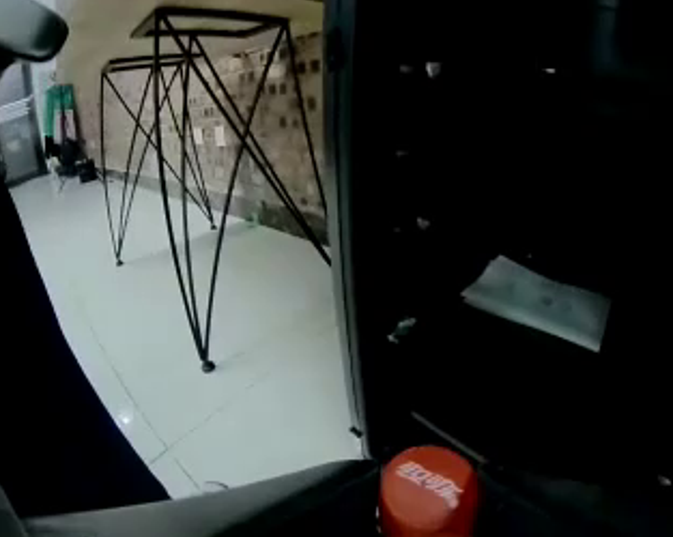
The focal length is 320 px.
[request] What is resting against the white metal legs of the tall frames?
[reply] The metal legs are black, not white, and nothing clearly rests against them
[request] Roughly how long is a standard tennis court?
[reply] A standard tennis court is about 23.8 metres (78 feet) long.
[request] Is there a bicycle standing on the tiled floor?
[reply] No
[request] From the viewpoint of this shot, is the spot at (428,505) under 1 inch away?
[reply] nope
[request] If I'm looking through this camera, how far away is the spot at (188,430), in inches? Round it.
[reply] 24 inches
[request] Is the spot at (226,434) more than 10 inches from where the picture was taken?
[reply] yep
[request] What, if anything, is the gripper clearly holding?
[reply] Nothing that can be seen
